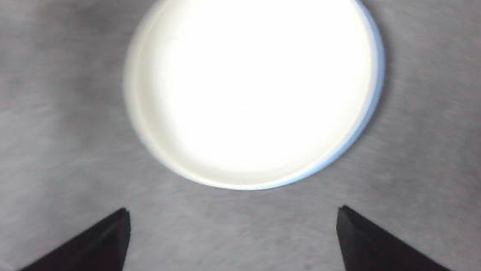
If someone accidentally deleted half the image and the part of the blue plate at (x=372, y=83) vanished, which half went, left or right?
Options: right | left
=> right
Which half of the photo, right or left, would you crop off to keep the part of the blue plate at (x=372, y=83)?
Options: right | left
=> left
